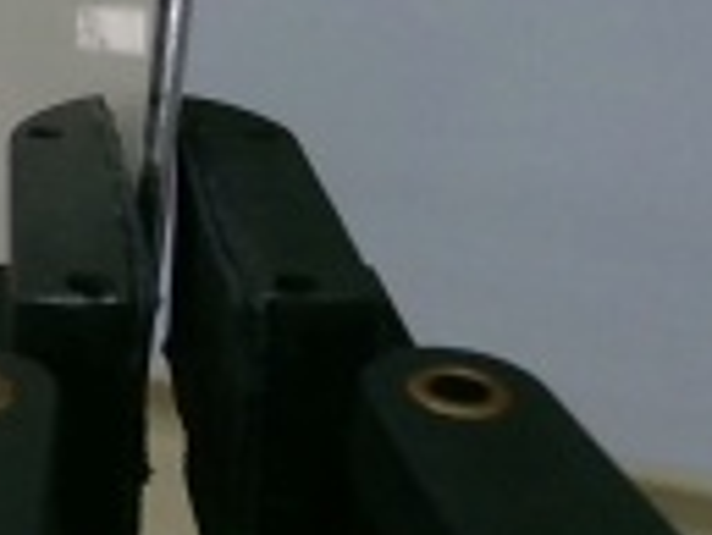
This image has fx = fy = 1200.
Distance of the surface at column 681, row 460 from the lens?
25.2 cm
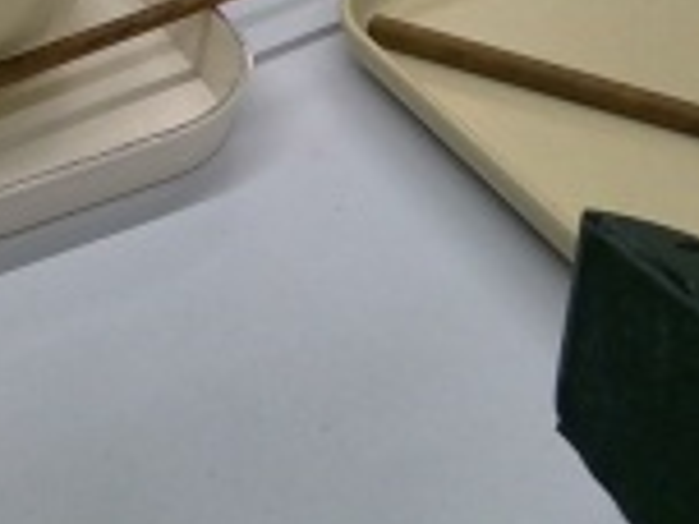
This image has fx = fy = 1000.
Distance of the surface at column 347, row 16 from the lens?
26.0 cm
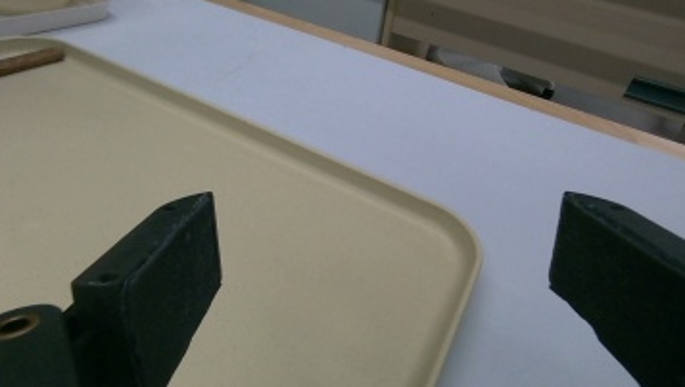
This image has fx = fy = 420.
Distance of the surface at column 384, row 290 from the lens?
19.2 cm
